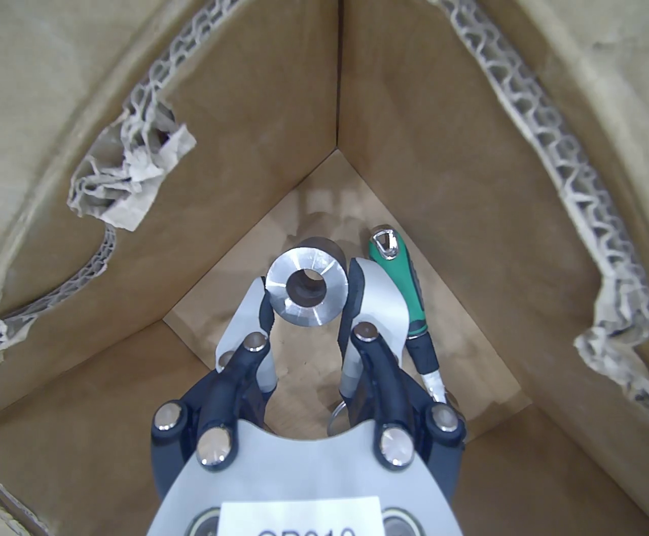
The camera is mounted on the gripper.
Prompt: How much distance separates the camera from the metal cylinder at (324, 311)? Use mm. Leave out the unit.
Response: 111

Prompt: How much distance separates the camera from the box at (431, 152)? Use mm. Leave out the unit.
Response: 84

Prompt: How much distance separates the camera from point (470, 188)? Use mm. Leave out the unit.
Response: 78

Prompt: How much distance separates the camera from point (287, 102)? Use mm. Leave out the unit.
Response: 88

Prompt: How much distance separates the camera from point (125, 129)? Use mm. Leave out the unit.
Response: 52

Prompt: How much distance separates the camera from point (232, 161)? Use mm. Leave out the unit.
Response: 96

